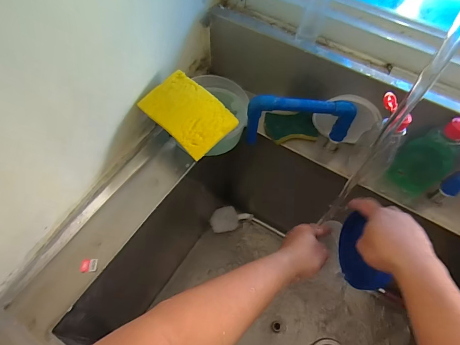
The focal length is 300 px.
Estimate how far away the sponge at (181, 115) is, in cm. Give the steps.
Edge pixels: (158, 85), (219, 141)
True span ≈ 13.8 cm
Span in the image = √((219 - 158)² + (141 - 85)²) = 83 px
Depth = focal length · true span / span in the image = 300 · 13.8 / 83 = 49.9 cm
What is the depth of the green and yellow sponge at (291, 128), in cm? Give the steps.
Edge pixels: (264, 131), (318, 132)
True span ≈ 10.6 cm
Span in the image = √((318 - 264)² + (132 - 131)²) = 54 px
Depth = focal length · true span / span in the image = 300 · 10.6 / 54 = 58.9 cm
